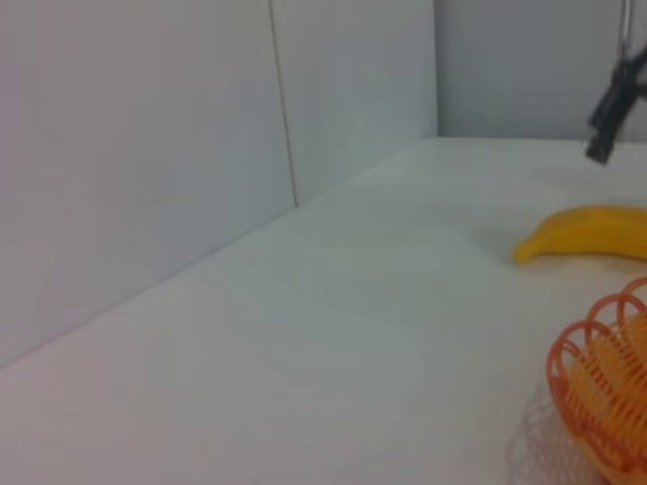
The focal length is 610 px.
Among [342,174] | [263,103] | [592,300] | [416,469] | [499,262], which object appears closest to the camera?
[416,469]

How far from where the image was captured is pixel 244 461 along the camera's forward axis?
30.6 cm

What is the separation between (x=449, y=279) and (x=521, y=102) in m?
0.473

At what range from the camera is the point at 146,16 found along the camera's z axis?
1.525 feet

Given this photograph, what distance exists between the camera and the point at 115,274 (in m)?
0.478

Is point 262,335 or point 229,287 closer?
point 262,335

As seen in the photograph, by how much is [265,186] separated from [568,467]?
0.398 m

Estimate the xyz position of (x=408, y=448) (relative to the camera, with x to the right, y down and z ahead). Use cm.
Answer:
(4.5, 9.9, 30.1)

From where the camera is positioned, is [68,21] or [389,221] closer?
[68,21]

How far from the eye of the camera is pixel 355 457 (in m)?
0.299

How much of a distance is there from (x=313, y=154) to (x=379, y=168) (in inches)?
5.22

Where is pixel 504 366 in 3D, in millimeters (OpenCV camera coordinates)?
(108, 69, 354)

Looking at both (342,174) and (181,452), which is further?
(342,174)

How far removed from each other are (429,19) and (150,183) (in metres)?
0.513

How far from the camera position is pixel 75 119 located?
0.430 meters

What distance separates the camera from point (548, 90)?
0.820 metres

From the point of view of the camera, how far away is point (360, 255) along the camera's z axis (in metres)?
0.525

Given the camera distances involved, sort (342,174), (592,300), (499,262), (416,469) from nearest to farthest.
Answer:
(416,469)
(592,300)
(499,262)
(342,174)

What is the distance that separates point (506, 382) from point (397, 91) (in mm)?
528

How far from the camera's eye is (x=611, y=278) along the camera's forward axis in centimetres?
43.4

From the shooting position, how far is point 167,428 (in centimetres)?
33.8

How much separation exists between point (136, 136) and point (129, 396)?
0.669 ft

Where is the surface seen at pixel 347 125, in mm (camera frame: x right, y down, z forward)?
(35, -138, 708)
